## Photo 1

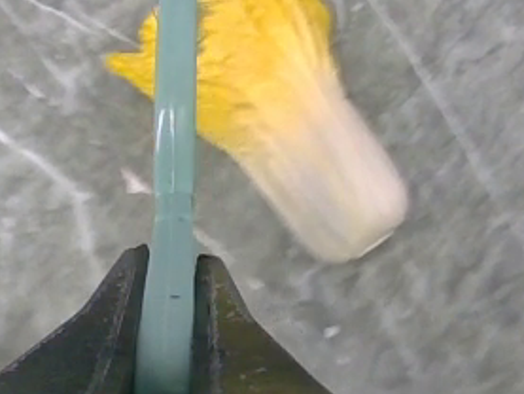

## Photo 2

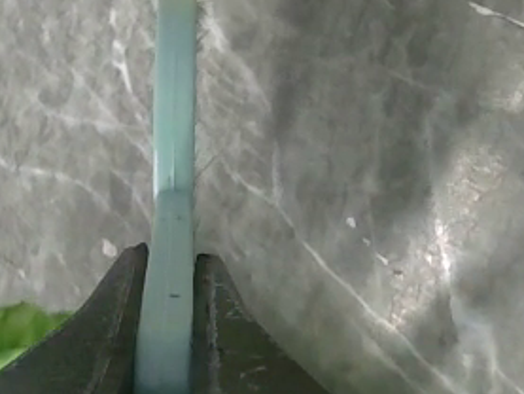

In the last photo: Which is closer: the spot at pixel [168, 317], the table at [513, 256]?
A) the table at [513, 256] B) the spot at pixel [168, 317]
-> B
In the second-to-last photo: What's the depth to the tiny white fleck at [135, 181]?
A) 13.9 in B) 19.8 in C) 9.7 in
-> B
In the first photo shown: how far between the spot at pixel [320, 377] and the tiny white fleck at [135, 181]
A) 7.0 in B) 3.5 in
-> A
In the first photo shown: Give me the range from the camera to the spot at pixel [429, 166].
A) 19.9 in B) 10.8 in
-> A
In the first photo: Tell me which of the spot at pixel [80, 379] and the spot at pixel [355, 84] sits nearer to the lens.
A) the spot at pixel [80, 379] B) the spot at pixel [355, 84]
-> A
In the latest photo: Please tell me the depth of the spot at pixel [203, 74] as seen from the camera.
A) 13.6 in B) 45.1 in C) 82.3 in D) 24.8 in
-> A
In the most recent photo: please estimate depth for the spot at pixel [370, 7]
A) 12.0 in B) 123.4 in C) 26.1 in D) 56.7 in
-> A
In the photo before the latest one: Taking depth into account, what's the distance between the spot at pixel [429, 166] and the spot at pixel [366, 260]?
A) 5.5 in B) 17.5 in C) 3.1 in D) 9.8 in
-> C
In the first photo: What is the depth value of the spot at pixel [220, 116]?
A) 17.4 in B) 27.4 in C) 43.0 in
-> A
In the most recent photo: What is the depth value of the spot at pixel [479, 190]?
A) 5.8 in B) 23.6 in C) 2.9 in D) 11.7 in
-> D
